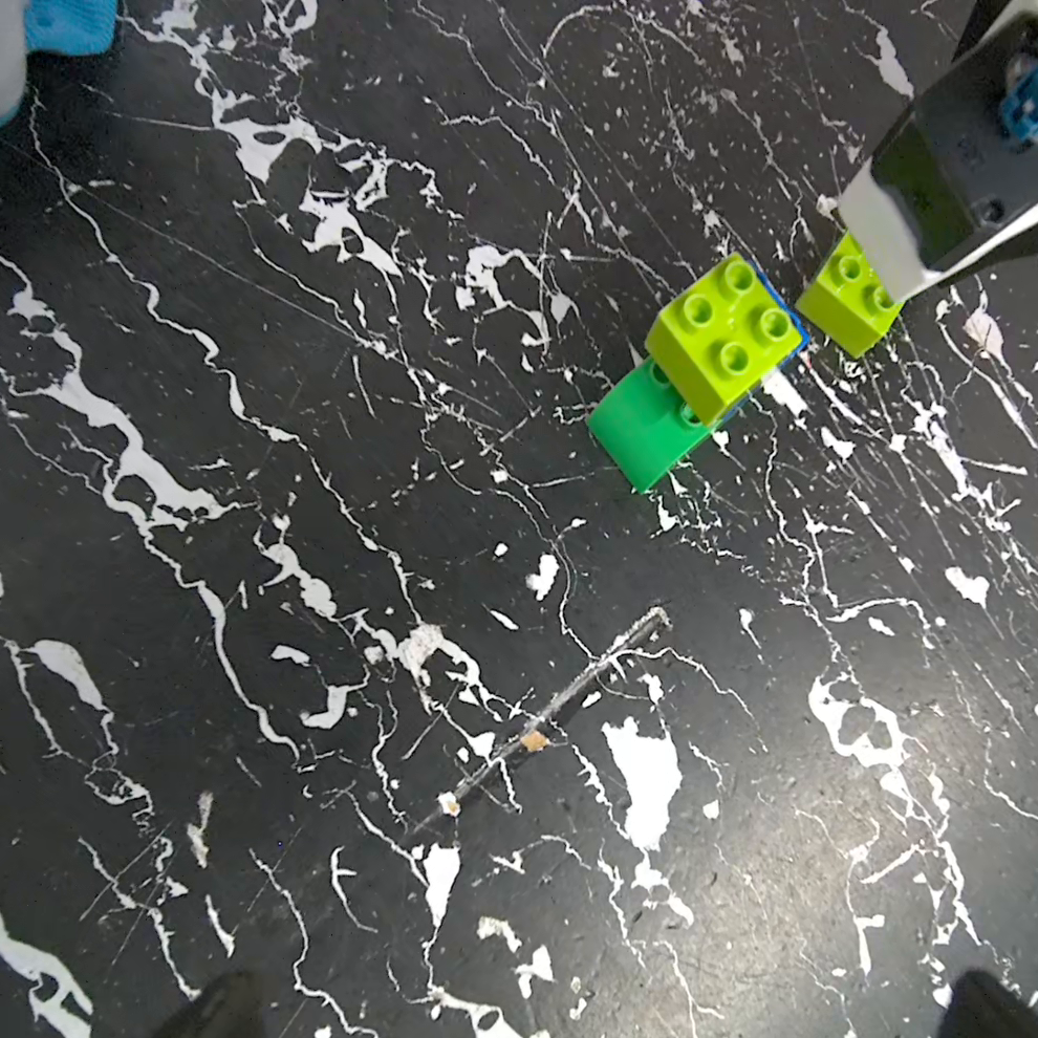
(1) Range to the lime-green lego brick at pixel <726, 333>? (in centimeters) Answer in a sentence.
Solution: The lime-green lego brick at pixel <726, 333> is at a depth of 20.0cm.
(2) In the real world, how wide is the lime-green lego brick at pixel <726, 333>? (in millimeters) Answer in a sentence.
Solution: The lime-green lego brick at pixel <726, 333> is roughly 36mm across.
